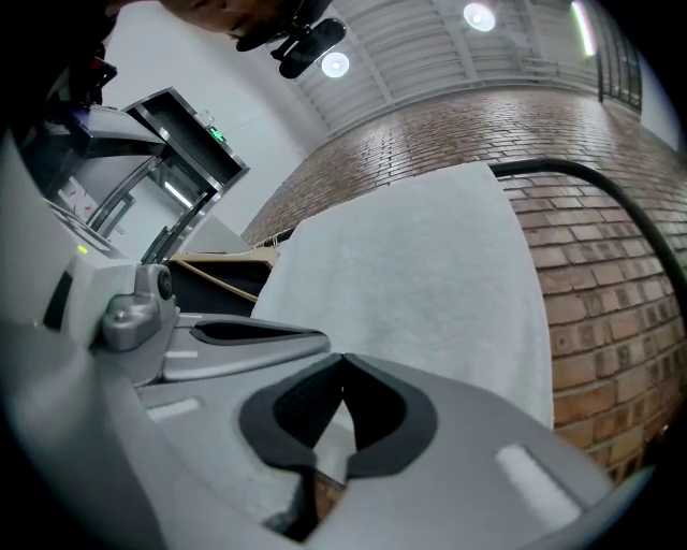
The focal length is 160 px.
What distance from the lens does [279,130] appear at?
7.644ft

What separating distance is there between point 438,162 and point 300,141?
327.9cm

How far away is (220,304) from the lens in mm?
339

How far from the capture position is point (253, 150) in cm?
199.2

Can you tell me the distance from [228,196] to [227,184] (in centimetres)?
17.2

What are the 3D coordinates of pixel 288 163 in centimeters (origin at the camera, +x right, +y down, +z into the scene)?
(-102.4, -196.0, 250.7)

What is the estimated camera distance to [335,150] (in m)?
1.864

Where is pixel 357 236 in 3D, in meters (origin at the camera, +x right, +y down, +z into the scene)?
(0.018, -0.051, 0.226)

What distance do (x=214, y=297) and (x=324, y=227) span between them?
327 mm

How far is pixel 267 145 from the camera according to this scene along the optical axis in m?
2.177

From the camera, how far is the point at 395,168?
76.7 centimetres

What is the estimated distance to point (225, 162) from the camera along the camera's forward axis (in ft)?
5.505

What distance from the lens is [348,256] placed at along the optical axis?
0.715ft

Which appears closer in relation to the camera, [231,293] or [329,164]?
[231,293]

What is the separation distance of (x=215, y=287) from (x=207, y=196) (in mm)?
2100

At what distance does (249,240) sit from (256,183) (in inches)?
49.63

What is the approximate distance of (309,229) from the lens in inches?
12.27

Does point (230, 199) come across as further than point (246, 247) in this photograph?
Yes

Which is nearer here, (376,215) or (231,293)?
(376,215)

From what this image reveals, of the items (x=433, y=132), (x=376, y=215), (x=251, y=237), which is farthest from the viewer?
(x=251, y=237)

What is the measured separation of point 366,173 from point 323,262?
0.905 m

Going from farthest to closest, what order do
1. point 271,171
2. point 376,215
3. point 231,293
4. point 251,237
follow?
point 271,171 > point 251,237 > point 231,293 > point 376,215

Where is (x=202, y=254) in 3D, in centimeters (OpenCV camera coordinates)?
(-36.6, -4.8, 33.5)
